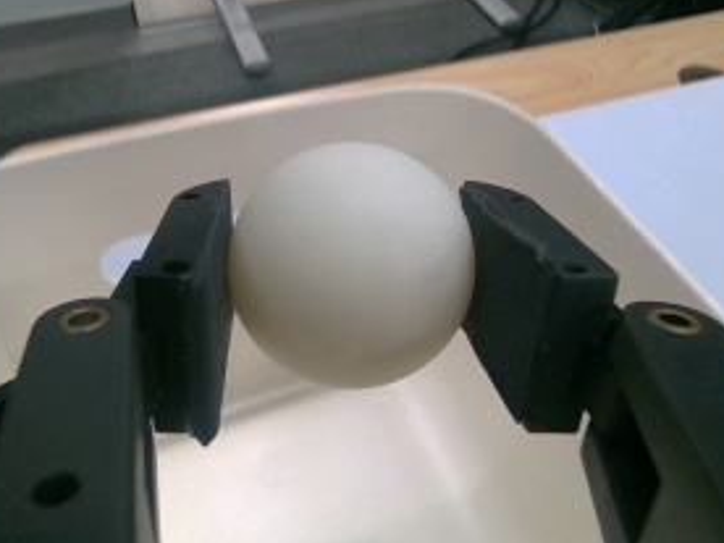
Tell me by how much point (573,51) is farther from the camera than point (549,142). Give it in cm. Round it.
Point (573,51) is 35 cm farther back.
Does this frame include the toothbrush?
No.
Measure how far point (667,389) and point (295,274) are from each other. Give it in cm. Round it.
5 cm
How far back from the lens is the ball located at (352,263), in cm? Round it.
9 cm, roughly.
